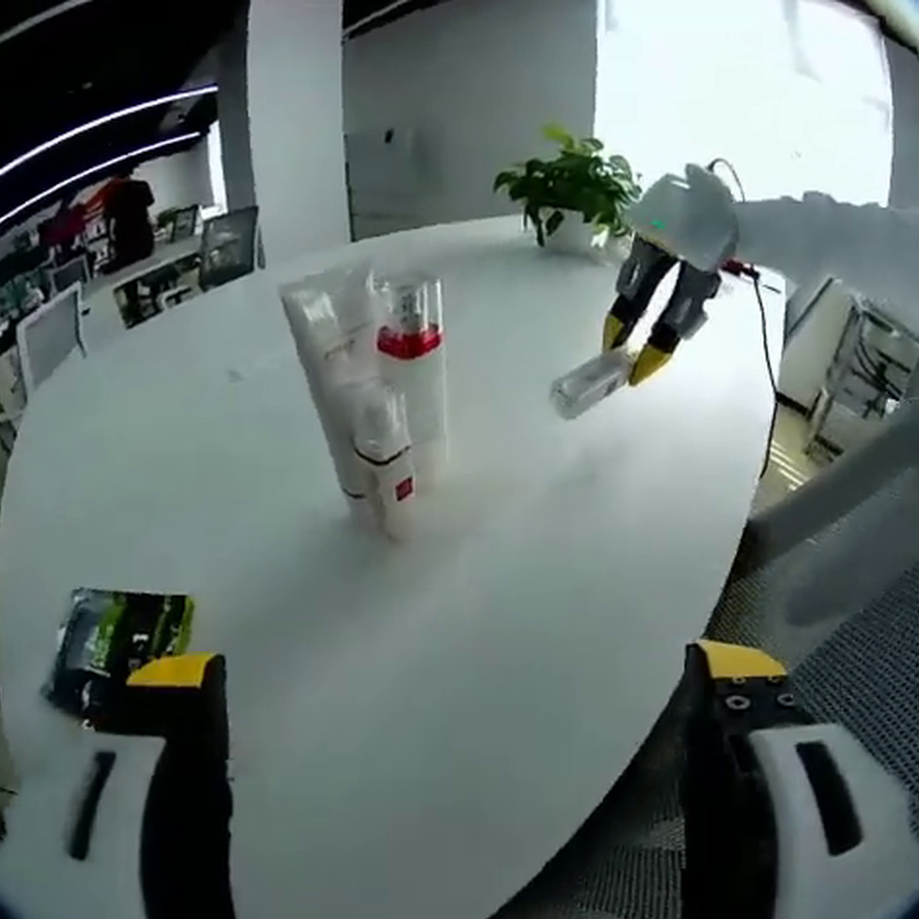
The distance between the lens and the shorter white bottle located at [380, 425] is 0.228 m.
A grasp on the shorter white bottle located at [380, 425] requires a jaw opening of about 0.032 m.
